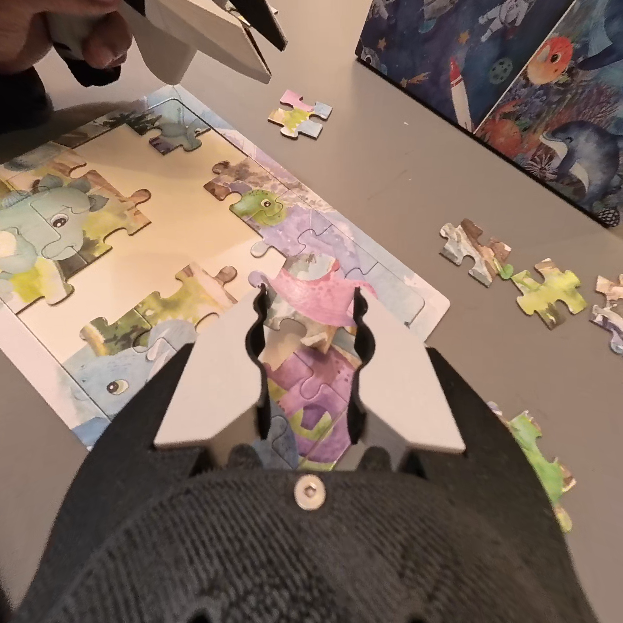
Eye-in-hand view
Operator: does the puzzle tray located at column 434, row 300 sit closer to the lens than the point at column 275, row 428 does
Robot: nope
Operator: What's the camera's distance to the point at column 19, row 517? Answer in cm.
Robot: 12 centimeters
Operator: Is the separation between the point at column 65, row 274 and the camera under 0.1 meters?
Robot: nope
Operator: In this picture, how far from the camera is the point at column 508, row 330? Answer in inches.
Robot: 8 inches
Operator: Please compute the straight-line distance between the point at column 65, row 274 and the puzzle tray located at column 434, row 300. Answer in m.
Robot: 0.25 meters
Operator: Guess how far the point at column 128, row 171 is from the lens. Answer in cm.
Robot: 20 centimeters
